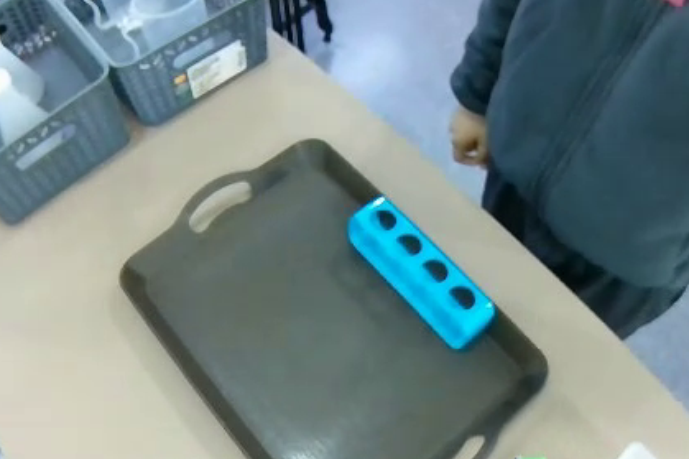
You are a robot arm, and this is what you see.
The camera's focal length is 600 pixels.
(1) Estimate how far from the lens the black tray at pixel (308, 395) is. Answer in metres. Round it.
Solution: about 0.59 metres
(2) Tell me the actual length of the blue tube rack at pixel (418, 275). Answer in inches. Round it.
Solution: about 7 inches
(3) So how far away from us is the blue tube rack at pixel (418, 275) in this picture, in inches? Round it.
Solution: about 23 inches
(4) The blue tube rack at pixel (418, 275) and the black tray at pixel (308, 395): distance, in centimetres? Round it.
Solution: about 16 centimetres
